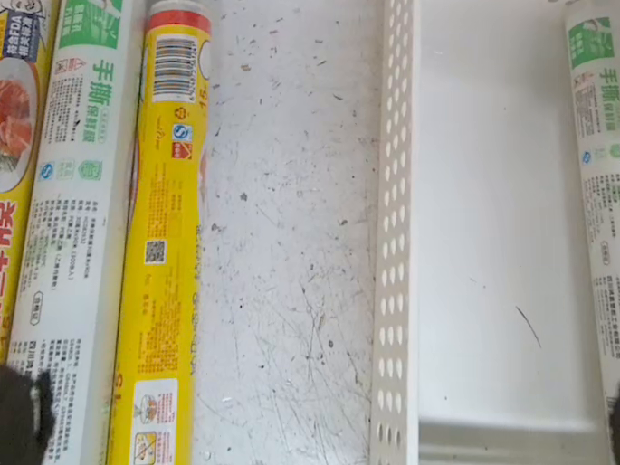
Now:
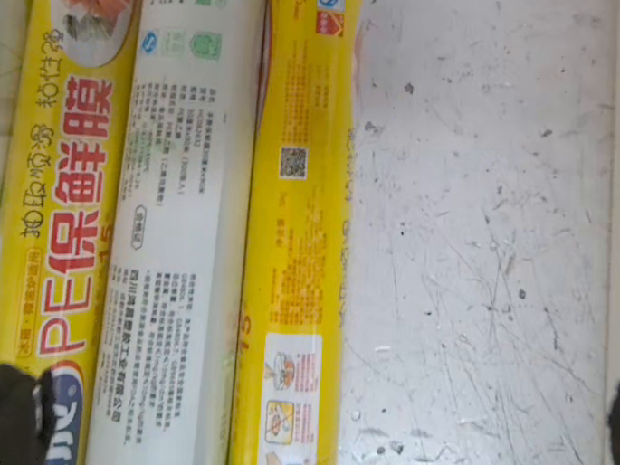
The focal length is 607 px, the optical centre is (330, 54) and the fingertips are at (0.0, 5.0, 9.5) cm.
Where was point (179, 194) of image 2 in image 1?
[69, 280]
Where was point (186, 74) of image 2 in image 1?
[75, 191]
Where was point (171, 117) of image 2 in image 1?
[63, 223]
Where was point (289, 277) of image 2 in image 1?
[152, 336]
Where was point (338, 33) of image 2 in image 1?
[187, 157]
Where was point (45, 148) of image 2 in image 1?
out of view
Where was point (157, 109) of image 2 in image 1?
[52, 218]
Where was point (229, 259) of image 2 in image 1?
[106, 328]
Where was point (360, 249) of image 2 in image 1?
[208, 321]
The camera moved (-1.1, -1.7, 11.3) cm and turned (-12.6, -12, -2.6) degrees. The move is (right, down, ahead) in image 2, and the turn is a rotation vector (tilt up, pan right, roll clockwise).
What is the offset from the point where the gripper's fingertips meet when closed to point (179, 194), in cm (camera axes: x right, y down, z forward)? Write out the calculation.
In image 1: (69, 280)
Lens distortion: small, but non-square pixels can throw off triangulation
Depth ≈ 20.9 cm
Right of the camera ≈ -5.2 cm
Down from the camera ≈ 4.5 cm
Offset = (right, down, depth) - fingertips = (-5.2, 4.5, 20.9) - (0.0, 5.0, 9.5) = (-5.2, -0.5, 11.4) cm
Between the fingers? no
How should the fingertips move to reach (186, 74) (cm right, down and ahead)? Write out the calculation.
In image 1: (75, 191)
Lens distortion: small, but non-square pixels can throw off triangulation
Depth ≈ 21.6 cm
Right of the camera = (x - centre x) × depth / focal length = (186 - 330) × 21.6 / 607 = -5.1 cm
Down from the camera = (y - centre y) × depth / focal length = (74 - 54) × 21.6 / 607 = 0.7 cm
Offset = (right, down, depth) - fingertips = (-5.1, 0.7, 21.6) - (0.0, 5.0, 9.5) = (-5.1, -4.3, 12.1) cm
Between the fingers? no
